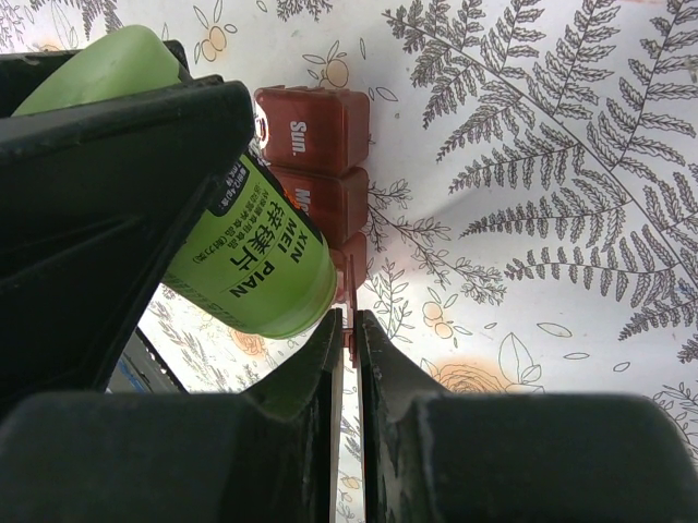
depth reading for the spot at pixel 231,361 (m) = 0.291
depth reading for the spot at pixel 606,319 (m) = 0.152
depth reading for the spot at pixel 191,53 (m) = 0.194
